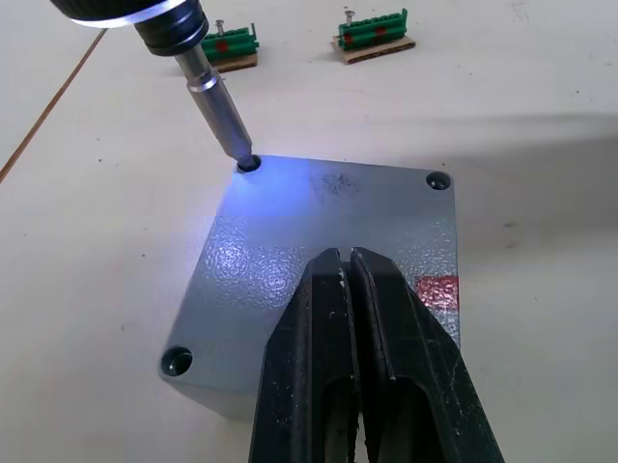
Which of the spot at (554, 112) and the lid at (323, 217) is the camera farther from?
spot at (554, 112)
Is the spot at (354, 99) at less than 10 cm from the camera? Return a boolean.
False
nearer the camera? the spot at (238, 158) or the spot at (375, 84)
spot at (238, 158)
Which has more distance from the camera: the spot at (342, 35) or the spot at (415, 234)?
spot at (342, 35)
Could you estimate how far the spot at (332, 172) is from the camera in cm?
12.4
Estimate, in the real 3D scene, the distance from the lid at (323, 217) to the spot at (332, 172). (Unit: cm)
1.8
